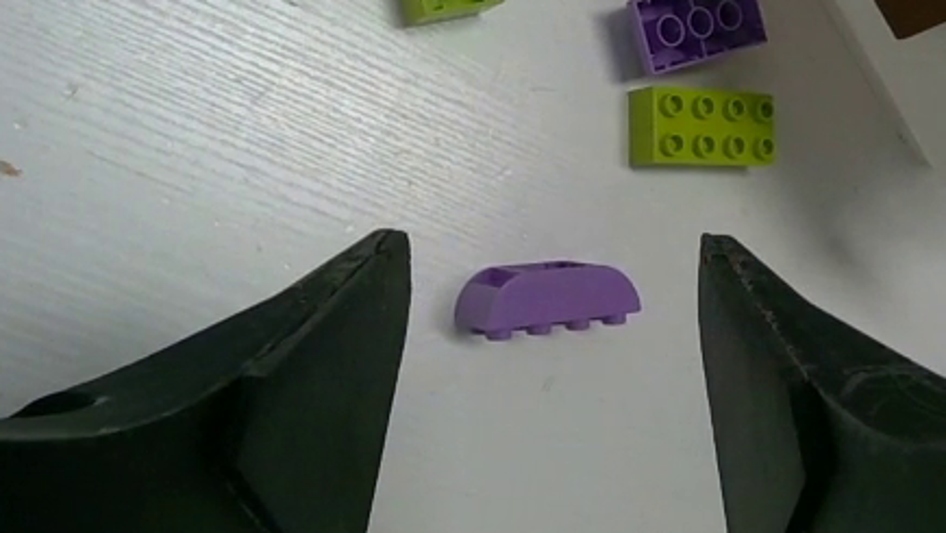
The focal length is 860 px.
**Numbering the items starting from the image's right edge, which gets number 1, the purple brick near x=688, y=27 or the purple curved lego near x=546, y=294?**
The purple brick

**Viewed upside down, would the purple brick near x=688, y=27 look lower in the photo than the lime sloped lego near x=677, y=127?**
Yes

**Which direction would be a mistaken instruction for sliding from the purple brick near x=688, y=27 over to the purple curved lego near x=546, y=294 in this image, left or right?**
Right

**Working up from the photo's lower edge, would the purple curved lego near x=546, y=294 be met sooner than the lime sloped lego near x=677, y=127?**
Yes

